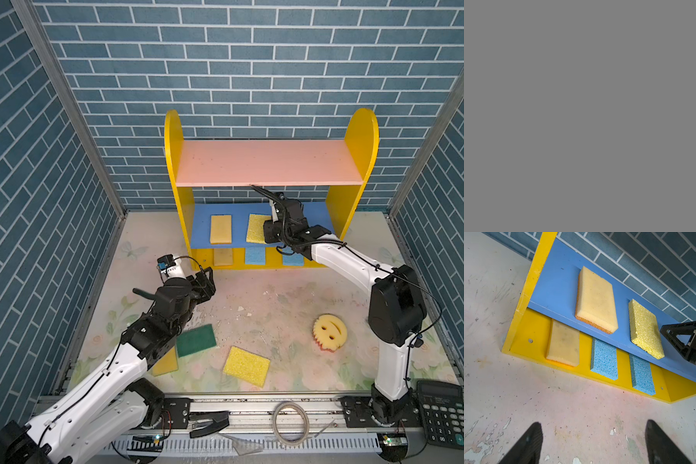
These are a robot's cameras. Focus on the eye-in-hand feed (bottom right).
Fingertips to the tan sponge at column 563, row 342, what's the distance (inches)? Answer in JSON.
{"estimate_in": 10.3}
